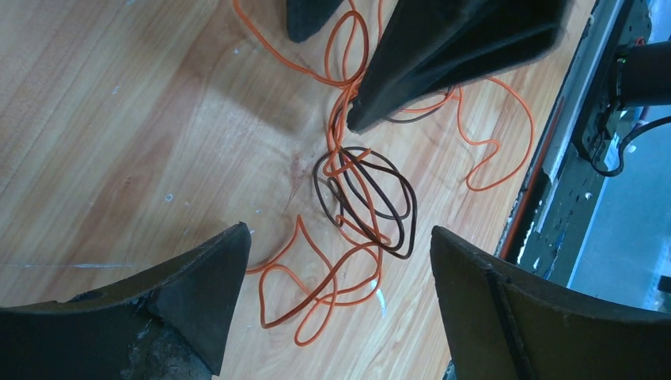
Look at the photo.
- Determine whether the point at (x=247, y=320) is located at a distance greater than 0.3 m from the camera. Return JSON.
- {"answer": false}
